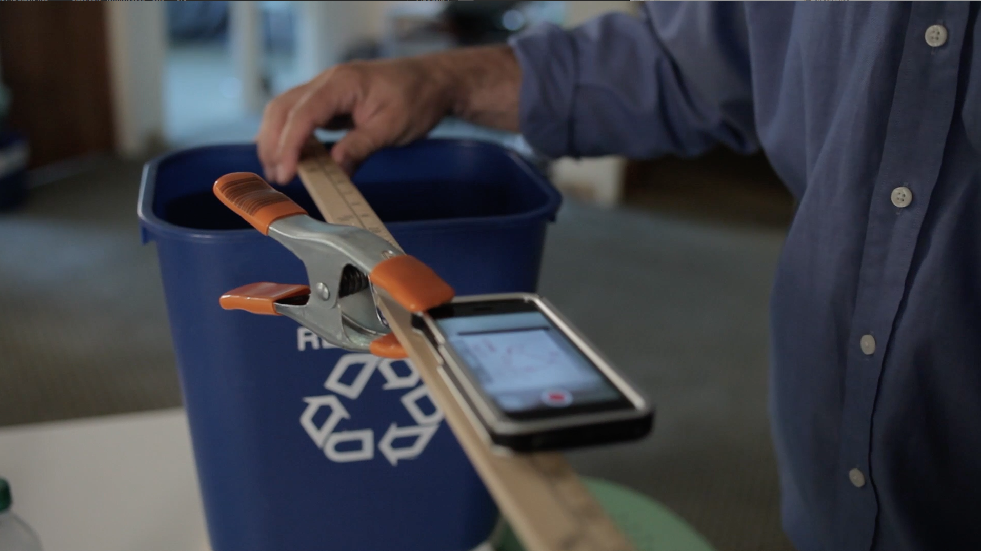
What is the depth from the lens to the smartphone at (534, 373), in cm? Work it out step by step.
Edge pixels: (413, 317), (651, 427)
Actual span parallel to the image plane ≈ 10.8 cm
Span in the image = √((651 - 413)² + (427 - 317)²) = 262 px
Focal length ≈ 860 px
Depth = focal length × actual span / span in the image = 860 × 10.8 / 262 = 35.5 cm
